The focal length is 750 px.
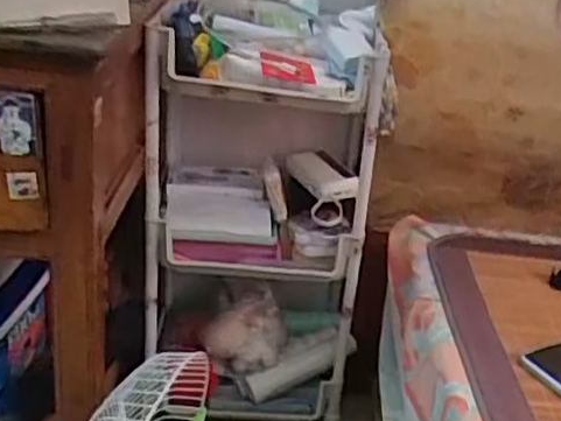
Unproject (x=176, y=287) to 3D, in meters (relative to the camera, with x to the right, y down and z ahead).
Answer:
(-0.163, 0.123, 1.205)

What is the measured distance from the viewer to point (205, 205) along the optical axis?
1073 millimetres

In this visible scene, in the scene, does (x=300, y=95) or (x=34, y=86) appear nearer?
(x=34, y=86)

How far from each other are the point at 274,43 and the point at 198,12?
0.350ft

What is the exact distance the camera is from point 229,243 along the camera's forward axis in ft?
3.428

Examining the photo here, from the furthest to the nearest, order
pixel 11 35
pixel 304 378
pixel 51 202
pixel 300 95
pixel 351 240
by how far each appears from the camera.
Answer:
1. pixel 304 378
2. pixel 351 240
3. pixel 300 95
4. pixel 51 202
5. pixel 11 35

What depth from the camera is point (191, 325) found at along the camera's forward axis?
116.2cm

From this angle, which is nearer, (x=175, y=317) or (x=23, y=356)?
(x=23, y=356)

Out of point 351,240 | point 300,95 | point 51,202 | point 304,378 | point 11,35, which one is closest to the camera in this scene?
point 11,35

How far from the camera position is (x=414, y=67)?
102.2 cm

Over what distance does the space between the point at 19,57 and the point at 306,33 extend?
471mm

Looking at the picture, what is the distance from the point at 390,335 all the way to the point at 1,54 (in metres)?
0.590

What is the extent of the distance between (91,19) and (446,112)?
550 mm

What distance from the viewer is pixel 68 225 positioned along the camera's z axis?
0.721 m

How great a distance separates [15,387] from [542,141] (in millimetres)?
797

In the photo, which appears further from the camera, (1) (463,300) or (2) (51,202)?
(1) (463,300)

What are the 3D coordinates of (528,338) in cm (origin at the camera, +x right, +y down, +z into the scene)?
(29.4, 15.2, 85.8)

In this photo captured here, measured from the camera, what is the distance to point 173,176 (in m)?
1.069

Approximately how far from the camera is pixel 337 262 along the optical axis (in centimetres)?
104.3

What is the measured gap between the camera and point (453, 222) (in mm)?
1166

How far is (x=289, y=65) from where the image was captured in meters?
0.928

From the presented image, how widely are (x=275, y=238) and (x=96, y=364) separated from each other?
33.8cm

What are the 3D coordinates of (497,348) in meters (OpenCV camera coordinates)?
(0.246, 0.156, 0.827)
